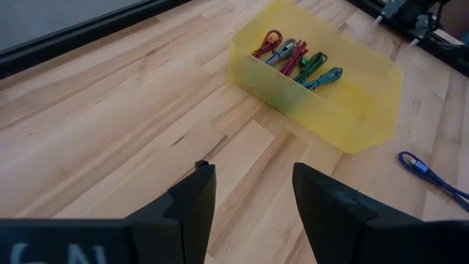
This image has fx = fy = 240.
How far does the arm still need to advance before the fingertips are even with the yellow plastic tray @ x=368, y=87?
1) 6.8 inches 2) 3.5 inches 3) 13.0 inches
3
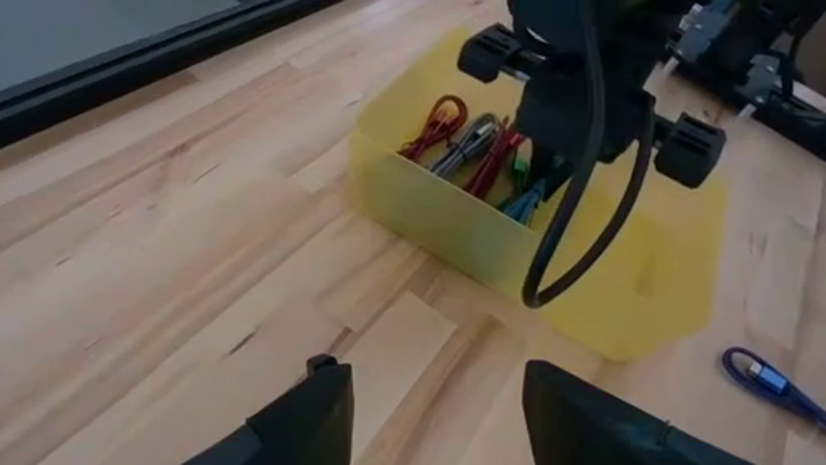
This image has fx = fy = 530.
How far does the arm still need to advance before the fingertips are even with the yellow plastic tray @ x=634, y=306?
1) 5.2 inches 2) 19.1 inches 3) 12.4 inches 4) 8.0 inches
4
